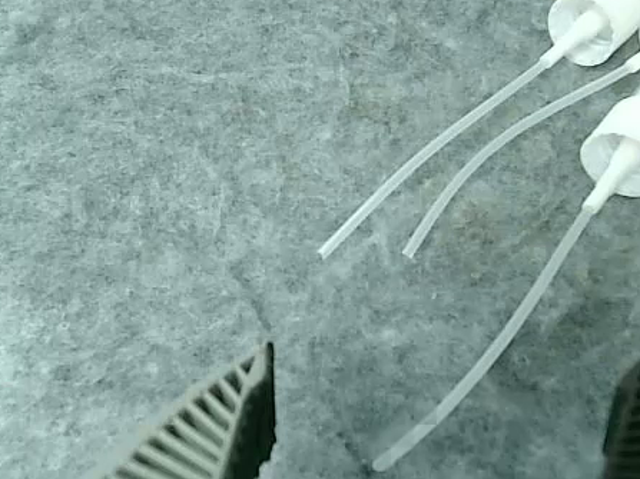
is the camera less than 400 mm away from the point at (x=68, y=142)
yes
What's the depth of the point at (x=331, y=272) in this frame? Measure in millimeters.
178 mm
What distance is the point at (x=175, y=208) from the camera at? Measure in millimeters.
190 mm
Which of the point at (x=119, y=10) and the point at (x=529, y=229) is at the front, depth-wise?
the point at (x=529, y=229)
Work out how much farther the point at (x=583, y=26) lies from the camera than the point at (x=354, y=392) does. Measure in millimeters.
27 mm
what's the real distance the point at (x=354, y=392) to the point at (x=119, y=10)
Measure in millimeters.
149 mm
